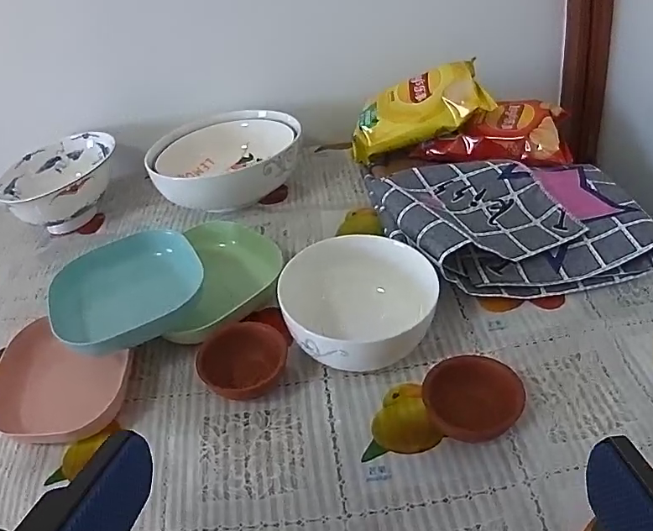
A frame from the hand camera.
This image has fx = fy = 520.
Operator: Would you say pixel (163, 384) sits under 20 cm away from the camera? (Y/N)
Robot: N.
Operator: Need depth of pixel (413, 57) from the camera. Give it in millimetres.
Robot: From where the picture was taken, pixel (413, 57) is about 693 mm away.
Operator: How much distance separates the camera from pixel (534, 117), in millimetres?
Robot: The distance between the lens and pixel (534, 117) is 577 mm.
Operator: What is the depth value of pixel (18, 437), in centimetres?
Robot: Pixel (18, 437) sits 34.3 cm from the camera.
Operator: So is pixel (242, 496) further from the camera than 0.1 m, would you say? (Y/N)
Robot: Y.
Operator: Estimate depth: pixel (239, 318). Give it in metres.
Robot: The z-distance from the camera to pixel (239, 318) is 0.438 m.
